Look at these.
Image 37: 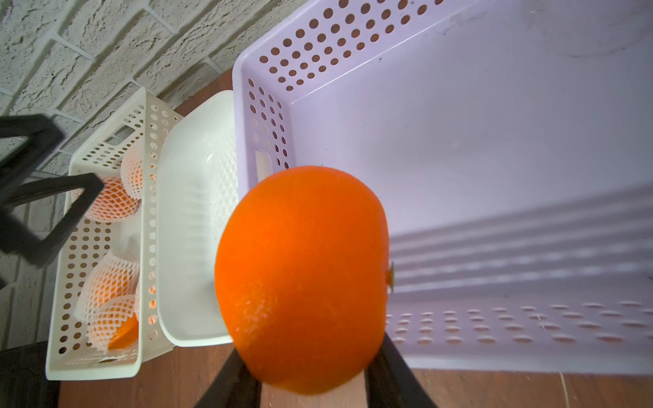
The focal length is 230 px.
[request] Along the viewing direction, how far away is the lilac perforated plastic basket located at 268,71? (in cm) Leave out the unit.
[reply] 24.2
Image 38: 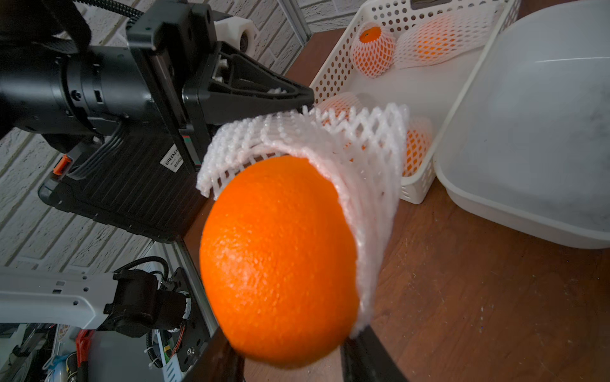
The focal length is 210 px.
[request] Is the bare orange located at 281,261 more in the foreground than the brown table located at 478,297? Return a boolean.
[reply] true
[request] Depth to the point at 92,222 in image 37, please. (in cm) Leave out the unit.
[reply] 42.8
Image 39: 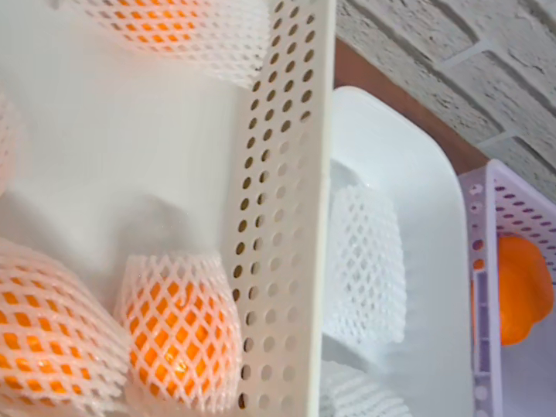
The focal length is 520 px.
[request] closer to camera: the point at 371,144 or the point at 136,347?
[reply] point at 136,347
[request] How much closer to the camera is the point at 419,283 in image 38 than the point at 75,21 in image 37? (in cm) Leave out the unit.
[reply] 5.2
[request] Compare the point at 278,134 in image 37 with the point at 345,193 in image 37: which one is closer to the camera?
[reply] point at 345,193 in image 37
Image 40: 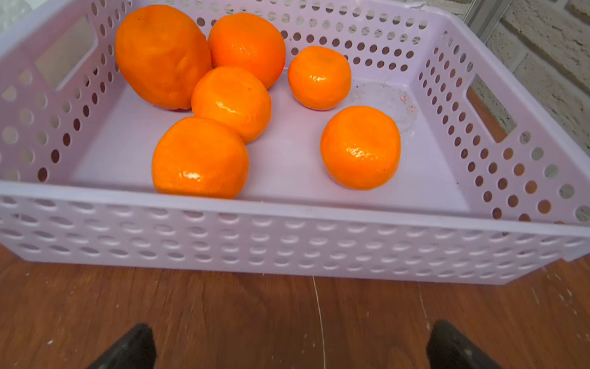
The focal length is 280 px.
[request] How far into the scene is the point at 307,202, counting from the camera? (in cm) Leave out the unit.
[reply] 21.2
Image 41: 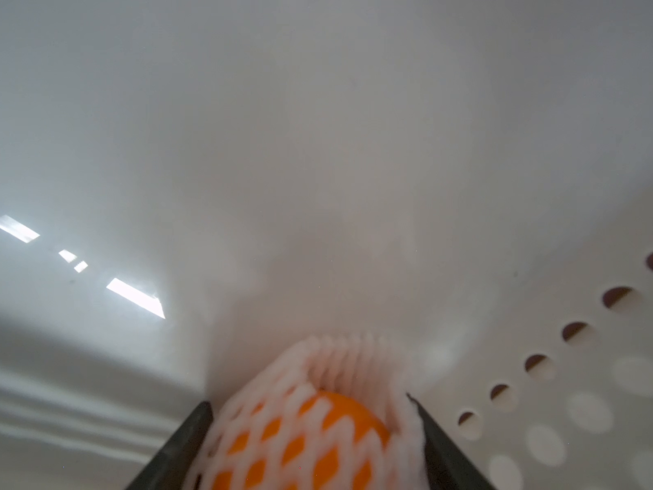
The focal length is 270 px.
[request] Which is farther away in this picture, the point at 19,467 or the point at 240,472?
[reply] point at 19,467
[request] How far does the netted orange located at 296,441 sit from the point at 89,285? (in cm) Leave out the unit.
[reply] 6.4
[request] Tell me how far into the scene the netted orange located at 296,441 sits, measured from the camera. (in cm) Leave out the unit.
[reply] 6.4
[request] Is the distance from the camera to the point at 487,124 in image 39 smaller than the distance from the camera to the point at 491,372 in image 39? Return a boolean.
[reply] false
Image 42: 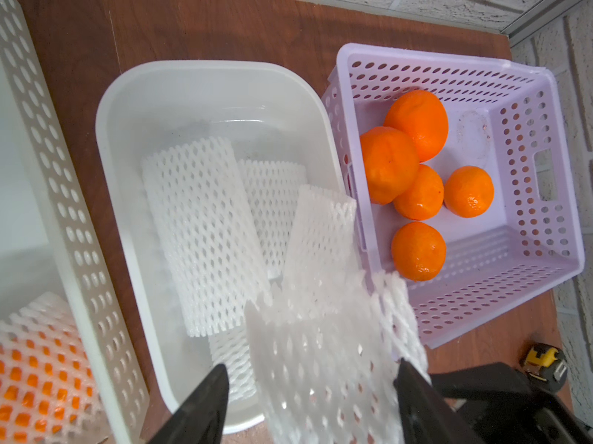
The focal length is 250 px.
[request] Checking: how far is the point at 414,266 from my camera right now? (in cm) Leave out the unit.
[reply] 27.4
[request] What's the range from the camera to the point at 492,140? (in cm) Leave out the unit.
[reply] 39.5
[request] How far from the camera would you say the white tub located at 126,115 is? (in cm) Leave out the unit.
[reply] 18.6
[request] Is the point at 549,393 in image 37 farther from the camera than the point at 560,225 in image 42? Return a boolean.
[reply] false
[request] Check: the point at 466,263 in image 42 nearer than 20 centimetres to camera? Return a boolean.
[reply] false
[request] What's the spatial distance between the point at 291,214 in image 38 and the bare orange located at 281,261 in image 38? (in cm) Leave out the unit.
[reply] 1.3
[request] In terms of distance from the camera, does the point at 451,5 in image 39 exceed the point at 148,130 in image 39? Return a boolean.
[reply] true
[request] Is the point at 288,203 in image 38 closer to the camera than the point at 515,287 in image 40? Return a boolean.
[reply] true
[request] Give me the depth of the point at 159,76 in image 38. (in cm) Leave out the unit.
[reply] 12.0
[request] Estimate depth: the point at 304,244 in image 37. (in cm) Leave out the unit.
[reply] 6.4
